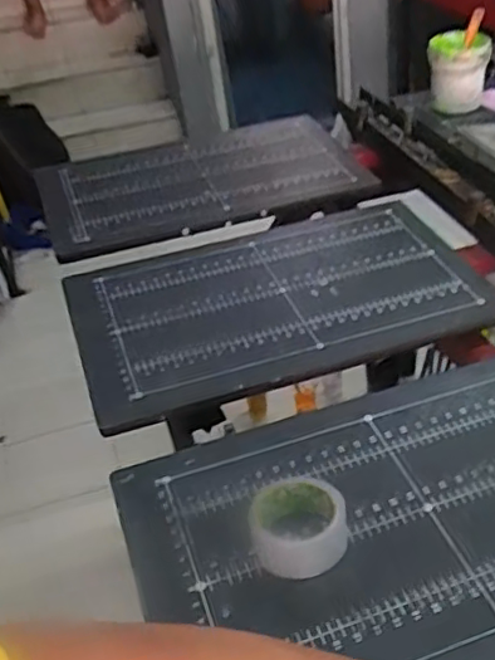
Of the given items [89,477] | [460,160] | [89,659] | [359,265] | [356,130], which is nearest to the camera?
[89,659]

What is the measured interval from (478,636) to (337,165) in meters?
1.018

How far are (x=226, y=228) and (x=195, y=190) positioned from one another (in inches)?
7.83

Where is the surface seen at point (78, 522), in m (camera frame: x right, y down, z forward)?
(-0.436, 0.499, 1.842)

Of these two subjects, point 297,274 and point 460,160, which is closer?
point 297,274

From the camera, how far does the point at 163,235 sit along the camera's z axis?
4.417ft

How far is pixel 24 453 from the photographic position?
199.6 cm

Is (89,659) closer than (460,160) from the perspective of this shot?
Yes

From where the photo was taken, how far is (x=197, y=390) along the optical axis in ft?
2.997

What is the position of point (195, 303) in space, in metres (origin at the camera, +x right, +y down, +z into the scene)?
(-0.072, -0.033, 1.070)

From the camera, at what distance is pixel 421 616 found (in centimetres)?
60.7

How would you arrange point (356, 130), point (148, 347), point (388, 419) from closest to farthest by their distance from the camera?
point (388, 419)
point (148, 347)
point (356, 130)

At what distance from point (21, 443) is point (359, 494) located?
4.845ft

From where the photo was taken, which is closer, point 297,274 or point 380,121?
point 297,274

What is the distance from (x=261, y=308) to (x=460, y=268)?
310 mm

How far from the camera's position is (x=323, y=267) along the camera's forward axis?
1.116 meters

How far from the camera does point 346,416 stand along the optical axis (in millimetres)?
849

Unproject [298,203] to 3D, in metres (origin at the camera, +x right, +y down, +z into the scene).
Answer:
(0.094, -0.217, 1.320)

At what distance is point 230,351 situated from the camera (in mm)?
981

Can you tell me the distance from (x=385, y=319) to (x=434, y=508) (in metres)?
0.348

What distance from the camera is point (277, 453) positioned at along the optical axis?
0.814m

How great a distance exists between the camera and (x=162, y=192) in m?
1.462

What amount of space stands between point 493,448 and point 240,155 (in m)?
0.882
